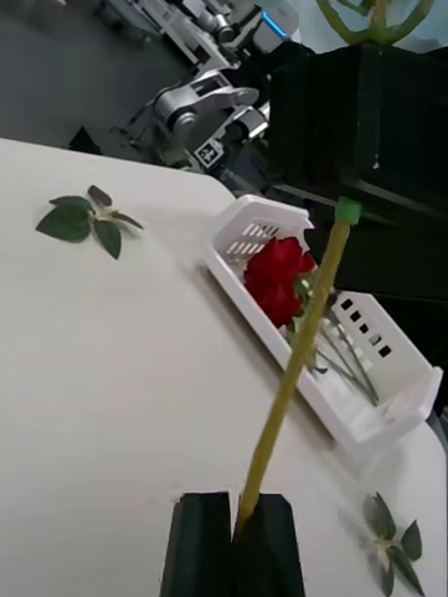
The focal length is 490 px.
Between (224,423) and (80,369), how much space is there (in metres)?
0.163

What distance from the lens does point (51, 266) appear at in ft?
1.535

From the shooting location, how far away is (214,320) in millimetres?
625

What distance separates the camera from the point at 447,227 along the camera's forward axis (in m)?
0.107

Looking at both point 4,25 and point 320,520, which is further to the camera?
point 4,25

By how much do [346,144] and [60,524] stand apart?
31.5cm

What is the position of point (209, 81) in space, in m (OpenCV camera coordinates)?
(-0.066, -0.964, 2.094)

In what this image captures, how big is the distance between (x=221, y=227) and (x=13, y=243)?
295 mm

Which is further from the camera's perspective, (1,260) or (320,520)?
(320,520)

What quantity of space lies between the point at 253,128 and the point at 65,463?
1.867m

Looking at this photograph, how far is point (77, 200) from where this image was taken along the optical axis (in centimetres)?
56.2

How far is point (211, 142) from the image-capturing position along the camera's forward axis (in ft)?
6.393

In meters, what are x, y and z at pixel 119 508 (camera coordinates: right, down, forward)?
(-0.072, 0.146, 0.350)

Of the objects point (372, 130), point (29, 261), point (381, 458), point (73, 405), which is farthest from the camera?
point (381, 458)

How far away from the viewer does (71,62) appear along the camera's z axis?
11.232 feet

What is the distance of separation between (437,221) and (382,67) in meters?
0.038

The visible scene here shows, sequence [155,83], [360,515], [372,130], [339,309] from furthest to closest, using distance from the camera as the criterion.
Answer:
[155,83] > [339,309] > [360,515] > [372,130]

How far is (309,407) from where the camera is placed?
0.651m

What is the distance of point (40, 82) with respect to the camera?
2823 millimetres

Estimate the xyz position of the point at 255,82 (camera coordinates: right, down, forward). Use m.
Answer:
(0.142, -0.992, 2.162)

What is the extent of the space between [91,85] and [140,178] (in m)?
3.069

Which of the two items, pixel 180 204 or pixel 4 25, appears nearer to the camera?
pixel 180 204

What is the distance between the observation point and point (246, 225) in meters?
0.718
